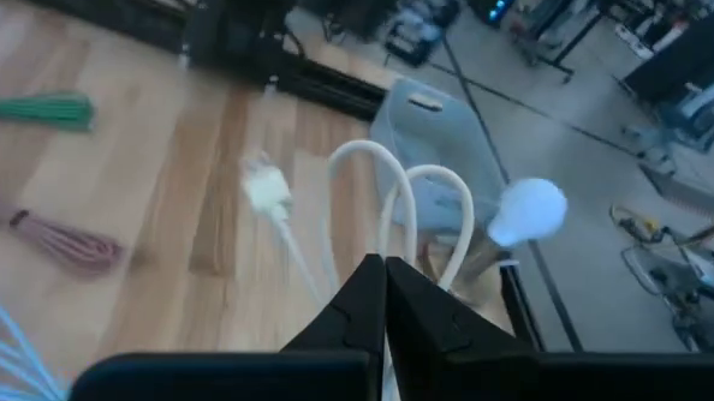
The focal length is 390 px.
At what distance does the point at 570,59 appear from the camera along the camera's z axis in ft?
16.825

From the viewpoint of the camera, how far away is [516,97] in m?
3.663

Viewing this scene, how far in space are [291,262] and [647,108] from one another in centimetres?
591.2

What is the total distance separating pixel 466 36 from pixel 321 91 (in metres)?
4.127

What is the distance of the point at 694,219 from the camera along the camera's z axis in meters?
3.702

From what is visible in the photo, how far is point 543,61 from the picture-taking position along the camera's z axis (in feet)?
15.775

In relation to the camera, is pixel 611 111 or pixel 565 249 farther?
pixel 611 111

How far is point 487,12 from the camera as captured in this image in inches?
193.19

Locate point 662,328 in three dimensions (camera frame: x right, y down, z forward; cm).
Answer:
(180.7, 75.8, 233.0)

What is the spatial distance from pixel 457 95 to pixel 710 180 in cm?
321.4

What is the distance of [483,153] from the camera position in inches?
20.98

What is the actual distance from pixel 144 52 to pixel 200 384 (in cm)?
51.6

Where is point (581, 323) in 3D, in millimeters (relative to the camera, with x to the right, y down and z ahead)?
(1148, 632, 2012)

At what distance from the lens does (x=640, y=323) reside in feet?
7.419

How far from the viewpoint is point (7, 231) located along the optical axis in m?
0.273

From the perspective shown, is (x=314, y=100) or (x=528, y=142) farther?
(x=528, y=142)

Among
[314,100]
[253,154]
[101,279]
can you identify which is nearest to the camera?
[101,279]

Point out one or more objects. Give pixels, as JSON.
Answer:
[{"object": "cream-white USB cable", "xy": [411, 215]}]
